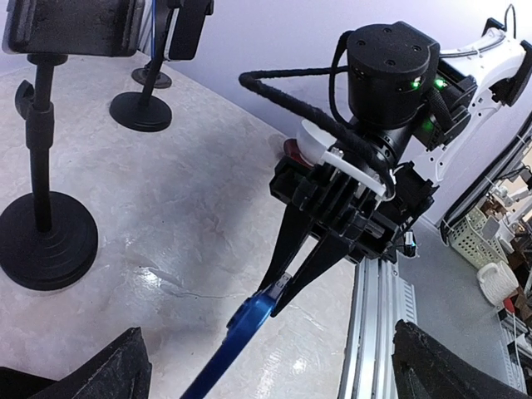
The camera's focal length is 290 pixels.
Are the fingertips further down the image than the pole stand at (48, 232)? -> Yes.
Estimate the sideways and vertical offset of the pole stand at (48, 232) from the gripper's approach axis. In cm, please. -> 20.4 cm left, then 3.7 cm down.
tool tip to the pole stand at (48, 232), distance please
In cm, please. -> About 24.1 cm.
